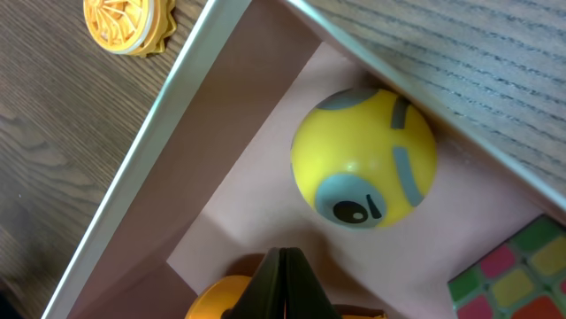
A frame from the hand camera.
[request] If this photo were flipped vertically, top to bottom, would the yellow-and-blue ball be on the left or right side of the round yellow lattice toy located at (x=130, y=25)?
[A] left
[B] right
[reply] B
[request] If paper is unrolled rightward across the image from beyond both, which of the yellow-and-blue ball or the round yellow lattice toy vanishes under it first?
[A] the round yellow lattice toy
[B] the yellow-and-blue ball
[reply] A
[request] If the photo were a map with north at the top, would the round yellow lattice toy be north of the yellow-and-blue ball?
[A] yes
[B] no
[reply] A
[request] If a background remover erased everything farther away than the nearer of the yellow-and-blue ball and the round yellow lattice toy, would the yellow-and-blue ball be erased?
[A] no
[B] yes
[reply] A
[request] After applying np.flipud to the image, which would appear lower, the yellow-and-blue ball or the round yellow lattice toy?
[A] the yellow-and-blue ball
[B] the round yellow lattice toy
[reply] B
